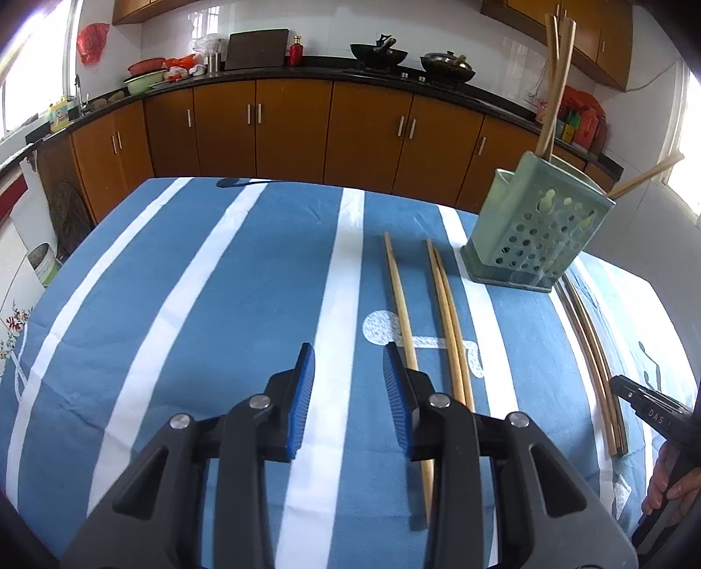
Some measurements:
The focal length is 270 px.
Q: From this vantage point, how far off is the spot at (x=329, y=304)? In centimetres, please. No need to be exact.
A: 21 centimeters
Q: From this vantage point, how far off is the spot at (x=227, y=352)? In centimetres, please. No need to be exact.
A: 17 centimeters
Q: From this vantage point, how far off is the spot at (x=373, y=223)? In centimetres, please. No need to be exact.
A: 29 centimeters
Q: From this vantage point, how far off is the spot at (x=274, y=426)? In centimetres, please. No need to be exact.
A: 7 centimeters
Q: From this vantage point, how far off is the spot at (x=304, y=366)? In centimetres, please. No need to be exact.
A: 10 centimeters
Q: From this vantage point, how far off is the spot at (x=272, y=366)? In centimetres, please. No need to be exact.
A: 17 centimeters
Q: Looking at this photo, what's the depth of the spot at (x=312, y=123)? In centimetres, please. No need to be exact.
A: 112 centimeters
